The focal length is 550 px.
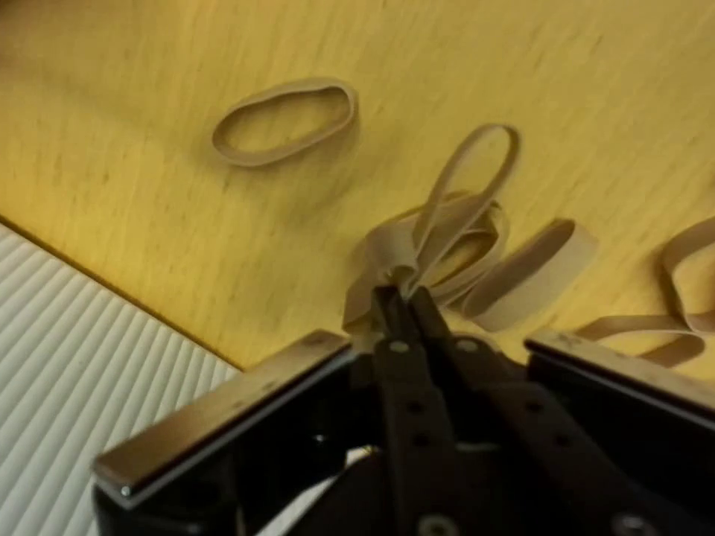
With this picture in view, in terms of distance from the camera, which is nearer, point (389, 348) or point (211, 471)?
point (211, 471)

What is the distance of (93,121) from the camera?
0.204 metres

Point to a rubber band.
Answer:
(496,187)

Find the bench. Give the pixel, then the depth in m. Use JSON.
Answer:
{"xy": [155, 224], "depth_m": 0.226}

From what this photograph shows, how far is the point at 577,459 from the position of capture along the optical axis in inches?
3.32

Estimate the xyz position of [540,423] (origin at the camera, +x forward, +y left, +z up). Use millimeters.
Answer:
(94, -30, -26)

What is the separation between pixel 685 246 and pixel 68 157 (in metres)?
0.243

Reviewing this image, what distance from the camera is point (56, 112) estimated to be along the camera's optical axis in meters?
0.203

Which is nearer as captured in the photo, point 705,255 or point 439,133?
point 439,133

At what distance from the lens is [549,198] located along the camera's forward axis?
0.215 meters

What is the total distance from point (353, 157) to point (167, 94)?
0.241ft

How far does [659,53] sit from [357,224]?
11.7 centimetres

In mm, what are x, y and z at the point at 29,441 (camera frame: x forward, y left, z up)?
(168, 106, -56)

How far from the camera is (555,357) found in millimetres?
124

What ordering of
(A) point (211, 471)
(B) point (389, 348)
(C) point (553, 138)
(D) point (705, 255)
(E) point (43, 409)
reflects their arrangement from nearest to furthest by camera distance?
(A) point (211, 471) → (B) point (389, 348) → (E) point (43, 409) → (C) point (553, 138) → (D) point (705, 255)

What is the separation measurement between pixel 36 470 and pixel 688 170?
0.244 metres

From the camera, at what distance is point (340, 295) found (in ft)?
0.789

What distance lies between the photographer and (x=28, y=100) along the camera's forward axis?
0.658ft

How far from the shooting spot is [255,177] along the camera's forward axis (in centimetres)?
21.4
